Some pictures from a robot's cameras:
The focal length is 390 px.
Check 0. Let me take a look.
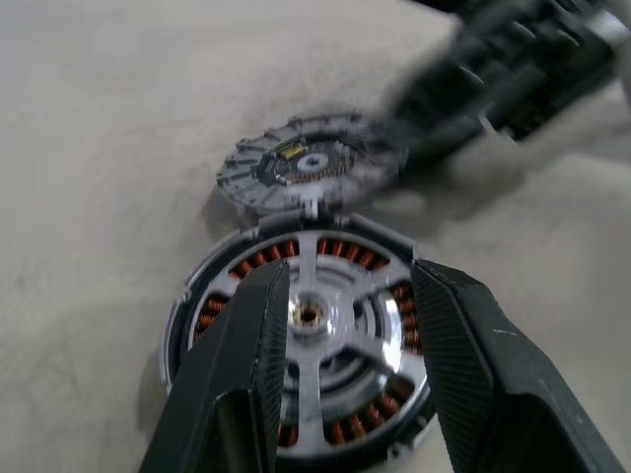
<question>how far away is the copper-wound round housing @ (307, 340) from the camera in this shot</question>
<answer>11.7 cm</answer>
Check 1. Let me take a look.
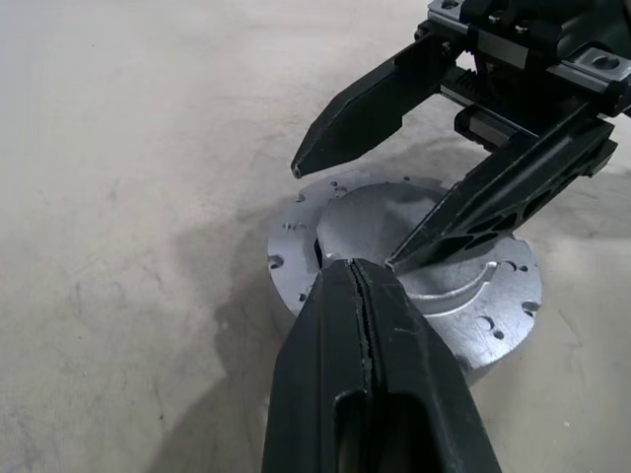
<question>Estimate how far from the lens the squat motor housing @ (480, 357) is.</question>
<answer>9.9 cm</answer>
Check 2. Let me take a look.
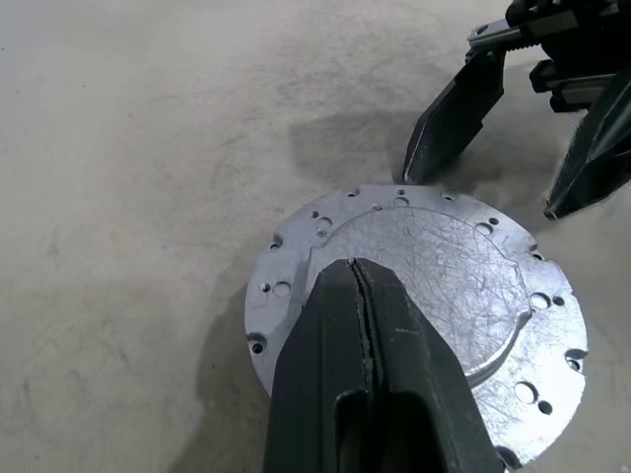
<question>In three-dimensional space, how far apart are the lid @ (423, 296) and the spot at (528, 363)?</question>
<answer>2.9 cm</answer>
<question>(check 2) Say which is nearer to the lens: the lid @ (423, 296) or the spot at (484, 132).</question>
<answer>the lid @ (423, 296)</answer>
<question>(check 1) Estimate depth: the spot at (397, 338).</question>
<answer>6.5 cm</answer>
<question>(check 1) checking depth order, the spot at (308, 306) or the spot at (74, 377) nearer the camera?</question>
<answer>the spot at (308, 306)</answer>
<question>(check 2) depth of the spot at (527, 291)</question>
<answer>10.5 cm</answer>
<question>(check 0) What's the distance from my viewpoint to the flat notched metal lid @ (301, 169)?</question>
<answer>17.3 cm</answer>
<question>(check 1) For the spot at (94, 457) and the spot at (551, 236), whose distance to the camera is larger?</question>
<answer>the spot at (551, 236)</answer>
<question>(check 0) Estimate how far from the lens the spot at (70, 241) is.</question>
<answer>16.3 cm</answer>
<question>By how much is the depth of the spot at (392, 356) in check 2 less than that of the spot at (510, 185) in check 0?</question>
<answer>12.5 cm</answer>
